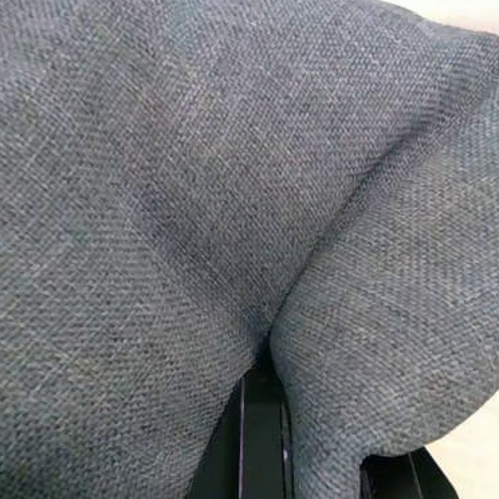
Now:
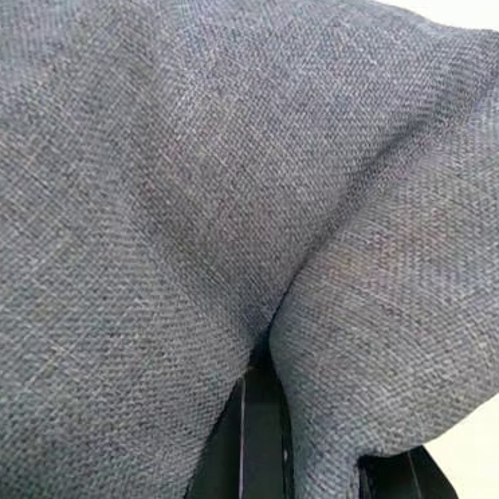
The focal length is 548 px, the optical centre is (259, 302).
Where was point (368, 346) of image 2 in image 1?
moved
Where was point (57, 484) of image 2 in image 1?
moved
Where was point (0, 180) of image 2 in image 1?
moved
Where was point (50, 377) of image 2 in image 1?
moved
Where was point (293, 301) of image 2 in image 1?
moved
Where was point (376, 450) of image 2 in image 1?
moved
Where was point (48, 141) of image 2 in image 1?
moved
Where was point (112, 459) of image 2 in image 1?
moved
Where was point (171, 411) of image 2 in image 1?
moved
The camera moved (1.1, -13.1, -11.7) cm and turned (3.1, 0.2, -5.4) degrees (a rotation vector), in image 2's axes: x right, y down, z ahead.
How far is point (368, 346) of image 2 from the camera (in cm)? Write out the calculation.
Same point in image 1: it moved, so can't triangulate
Depth ~ 7.0 cm
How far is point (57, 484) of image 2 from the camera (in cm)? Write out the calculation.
Same point in image 1: it moved, so can't triangulate
Depth ~ 6.6 cm
